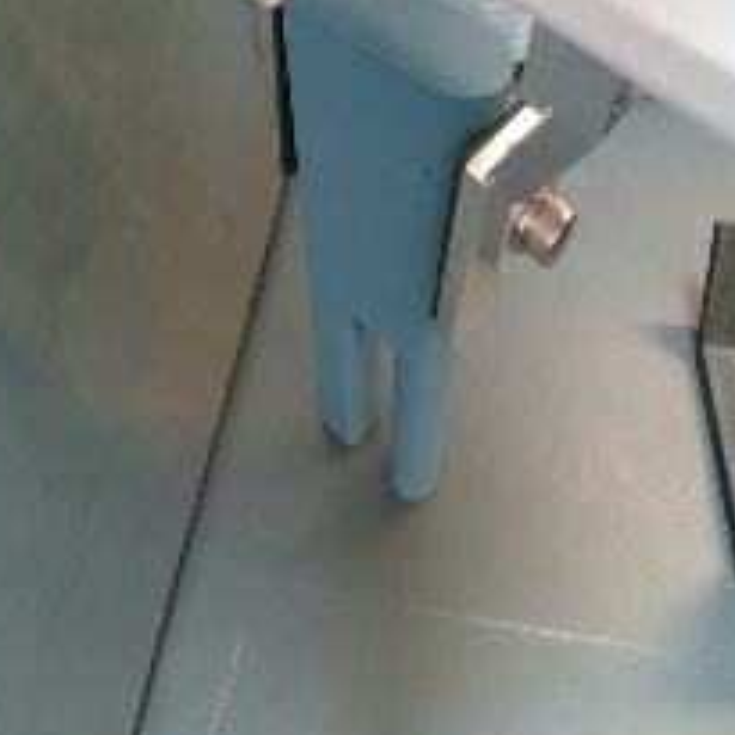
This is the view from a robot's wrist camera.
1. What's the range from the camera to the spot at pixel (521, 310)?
0.271 metres
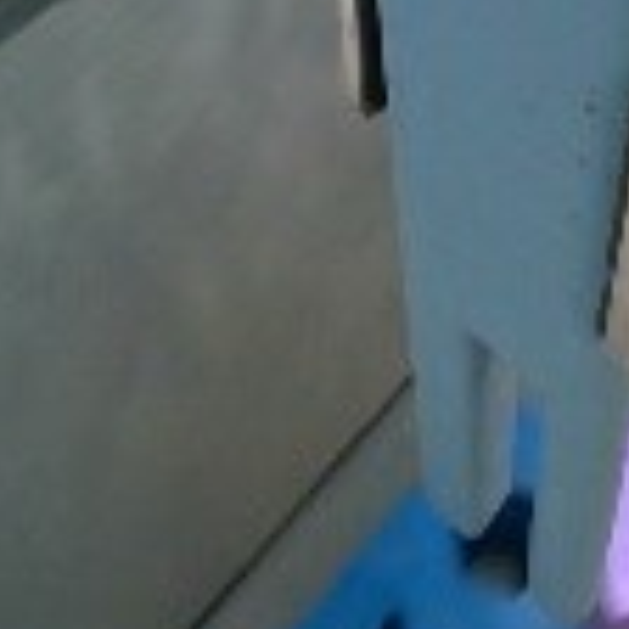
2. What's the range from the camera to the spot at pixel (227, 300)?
0.435 metres
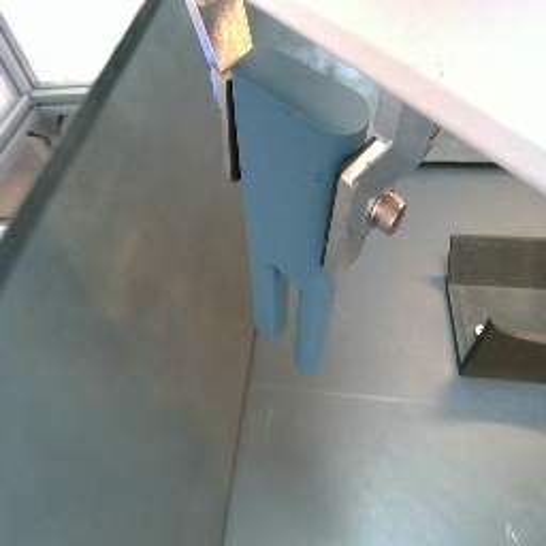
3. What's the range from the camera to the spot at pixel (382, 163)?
0.098 metres
